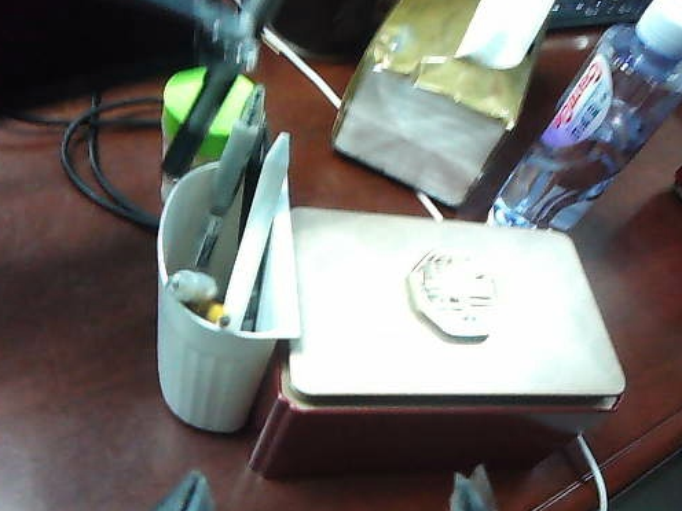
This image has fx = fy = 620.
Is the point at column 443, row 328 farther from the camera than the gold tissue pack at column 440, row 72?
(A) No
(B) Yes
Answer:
(A) No
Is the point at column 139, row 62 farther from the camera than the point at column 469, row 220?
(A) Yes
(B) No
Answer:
(B) No
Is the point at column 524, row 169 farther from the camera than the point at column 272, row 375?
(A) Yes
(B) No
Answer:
(A) Yes
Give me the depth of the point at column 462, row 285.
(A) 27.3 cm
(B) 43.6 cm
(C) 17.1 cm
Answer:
(A) 27.3 cm
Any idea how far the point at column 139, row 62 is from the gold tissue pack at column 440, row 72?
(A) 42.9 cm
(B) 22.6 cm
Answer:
(B) 22.6 cm
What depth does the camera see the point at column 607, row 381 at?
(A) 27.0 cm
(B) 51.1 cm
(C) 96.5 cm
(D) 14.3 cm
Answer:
(A) 27.0 cm
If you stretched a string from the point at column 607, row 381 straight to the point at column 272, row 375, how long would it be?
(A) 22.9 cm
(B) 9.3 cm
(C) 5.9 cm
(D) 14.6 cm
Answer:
(D) 14.6 cm
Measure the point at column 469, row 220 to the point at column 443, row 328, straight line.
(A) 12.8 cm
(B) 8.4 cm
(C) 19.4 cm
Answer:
(C) 19.4 cm
